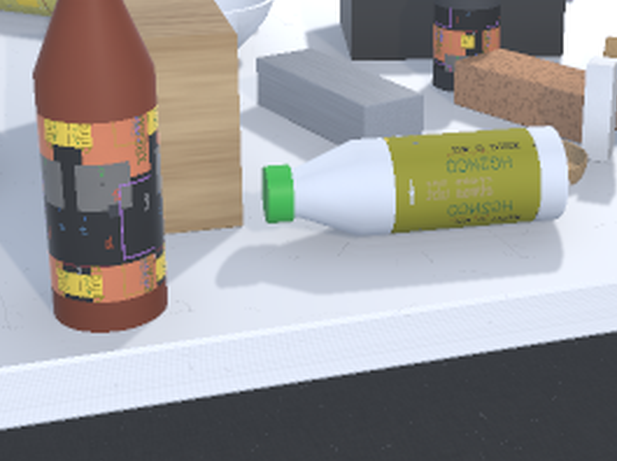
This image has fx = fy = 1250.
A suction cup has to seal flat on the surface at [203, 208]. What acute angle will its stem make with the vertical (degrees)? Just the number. 90
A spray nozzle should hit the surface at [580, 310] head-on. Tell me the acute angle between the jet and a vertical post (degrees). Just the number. 90
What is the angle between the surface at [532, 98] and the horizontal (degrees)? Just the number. 90
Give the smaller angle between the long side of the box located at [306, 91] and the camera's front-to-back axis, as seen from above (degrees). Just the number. 32
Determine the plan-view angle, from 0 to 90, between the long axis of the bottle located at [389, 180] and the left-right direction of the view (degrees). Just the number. 10
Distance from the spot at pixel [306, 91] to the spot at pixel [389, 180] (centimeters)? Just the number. 19.3
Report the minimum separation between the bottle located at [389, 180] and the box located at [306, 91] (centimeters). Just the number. 8.2
